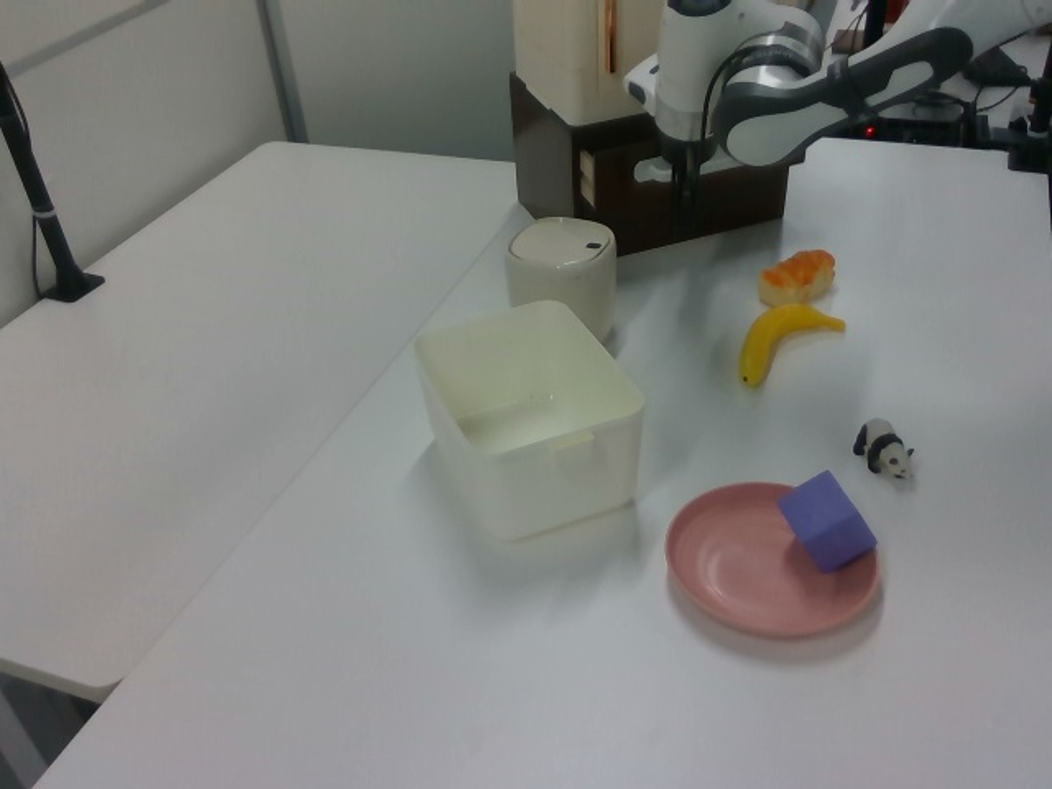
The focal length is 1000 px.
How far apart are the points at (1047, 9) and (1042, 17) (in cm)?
1.2
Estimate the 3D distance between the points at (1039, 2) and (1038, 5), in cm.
0.4
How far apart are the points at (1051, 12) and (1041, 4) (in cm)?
1.5
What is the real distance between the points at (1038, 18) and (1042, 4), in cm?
1.9
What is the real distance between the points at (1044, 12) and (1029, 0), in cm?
2.0
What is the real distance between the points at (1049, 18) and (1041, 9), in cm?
2.0
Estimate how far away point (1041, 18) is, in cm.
90.3
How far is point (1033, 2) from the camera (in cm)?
88.6
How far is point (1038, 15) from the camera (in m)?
0.90
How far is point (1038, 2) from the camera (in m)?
0.89
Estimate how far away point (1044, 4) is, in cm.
88.5
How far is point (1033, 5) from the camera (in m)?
0.89
